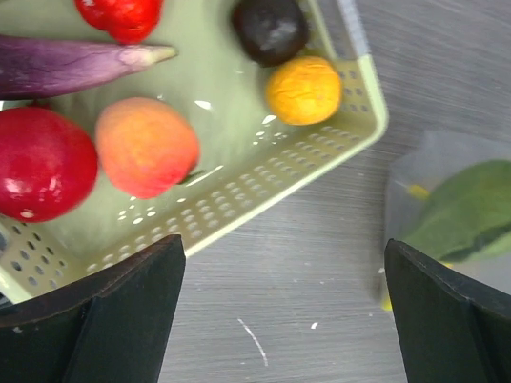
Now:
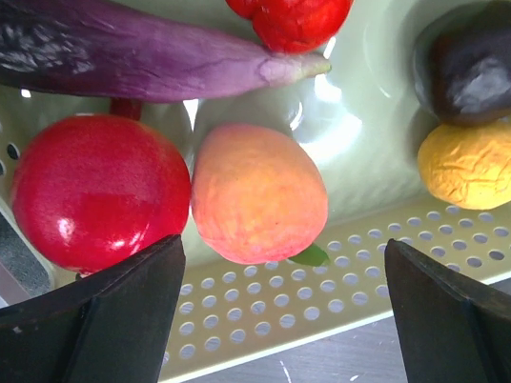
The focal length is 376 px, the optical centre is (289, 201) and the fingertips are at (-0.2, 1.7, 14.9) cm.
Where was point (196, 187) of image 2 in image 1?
[97, 145]
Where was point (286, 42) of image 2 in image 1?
[124, 31]
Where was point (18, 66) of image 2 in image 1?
out of view
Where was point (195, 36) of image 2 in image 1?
[68, 44]
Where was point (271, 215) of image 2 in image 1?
[146, 141]
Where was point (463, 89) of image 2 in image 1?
[260, 36]
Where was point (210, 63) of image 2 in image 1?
[81, 57]
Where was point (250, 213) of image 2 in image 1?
[132, 145]
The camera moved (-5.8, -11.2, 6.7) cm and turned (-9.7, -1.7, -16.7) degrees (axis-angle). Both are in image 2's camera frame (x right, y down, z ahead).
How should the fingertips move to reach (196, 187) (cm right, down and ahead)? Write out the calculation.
In image 1: (97, 145)
Lens distortion: small
With the camera's turn undone = (97, 145) rotated by (9.7, 1.7, 16.7) degrees = (135, 25)
Shift in y = 25 − 187 = -162 px
Pixels from centre = 25 − 201 = -176 px
Depth = (focal length × move down − pixels from centre × move ahead) ÷ shift = (376 × (-11.2) − (-176) × 6.7) ÷ (-162) = (-4211.2 − (-1179.2)) ÷ (-162) = -3032 ÷ (-162) = 18.7 cm
Right of the camera = (x − centre x) × depth ÷ focal length = (196 − 289) × 18.7 ÷ 376 = -4.6 cm
Down from the camera = (y − centre y) × depth ÷ focal length = (187 − 201) × 18.7 ÷ 376 = -0.7 cm
From the fingertips = (right, down, depth) − fingertips = (-4.6, -0.7, 18.7) − (-0.2, 1.7, 14.9) = (-4.4, -2.4, 3.8) cm
Between the fingers? no
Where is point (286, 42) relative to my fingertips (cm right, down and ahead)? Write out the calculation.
In image 1: (124, 31)
Lens distortion: small
With the camera's turn undone = (124, 31) rotated by (9.7, 1.7, 16.7) degrees = (191, -94)
Shift in y = -94 − 42 = -136 px
Pixels from centre = -94 − 201 = -295 px
Depth = (focal length × move down − pixels from centre × move ahead) ÷ shift = (376 × (-11.2) − (-295) × 6.7) ÷ (-136) = (-4211.2 − (-1976.5)) ÷ (-136) = -2234.7 ÷ (-136) = 16.4 cm
Right of the camera = (x − centre x) × depth ÷ focal length = (286 − 289) × 16.4 ÷ 376 = -0.1 cm
Down from the camera = (y − centre y) × depth ÷ focal length = (42 − 201) × 16.4 ÷ 376 = -6.9 cm
From the fingertips = (right, down, depth) − fingertips = (-0.1, -6.9, 16.4) − (-0.2, 1.7, 14.9) = (0.1, -8.6, 1.5) cm
Between the fingers? no
